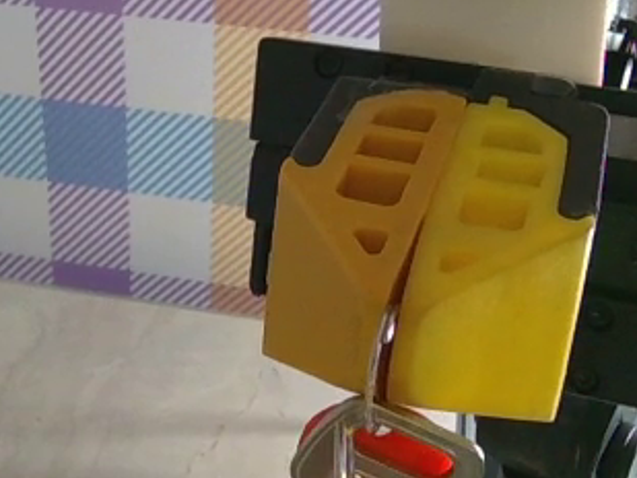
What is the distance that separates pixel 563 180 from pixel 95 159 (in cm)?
73.8

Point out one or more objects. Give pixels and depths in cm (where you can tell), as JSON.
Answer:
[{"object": "loop wire", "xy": [343, 474]}, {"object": "red-headed key", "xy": [411, 456], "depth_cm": 11.2}]

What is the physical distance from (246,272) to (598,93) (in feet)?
2.21

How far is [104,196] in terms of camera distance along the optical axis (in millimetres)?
830

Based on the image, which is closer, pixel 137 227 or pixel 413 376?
pixel 413 376

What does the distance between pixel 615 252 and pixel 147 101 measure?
2.176 feet

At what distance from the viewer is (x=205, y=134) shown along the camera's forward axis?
0.78 metres

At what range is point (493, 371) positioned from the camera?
0.373 ft

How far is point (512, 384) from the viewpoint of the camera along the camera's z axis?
0.379 feet

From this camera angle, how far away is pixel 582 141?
0.456ft

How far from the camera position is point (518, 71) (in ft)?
0.59

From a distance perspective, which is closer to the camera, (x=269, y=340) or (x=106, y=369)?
(x=269, y=340)

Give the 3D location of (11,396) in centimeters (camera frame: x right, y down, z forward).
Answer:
(-23.5, 12.1, 62.4)

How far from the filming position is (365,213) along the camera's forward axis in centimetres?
12.1

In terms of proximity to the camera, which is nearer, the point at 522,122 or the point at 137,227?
the point at 522,122

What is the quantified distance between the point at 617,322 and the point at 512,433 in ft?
0.91

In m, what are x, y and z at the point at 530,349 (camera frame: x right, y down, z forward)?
(0.030, 0.016, 0.116)

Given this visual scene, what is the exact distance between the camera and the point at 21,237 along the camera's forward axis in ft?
2.85
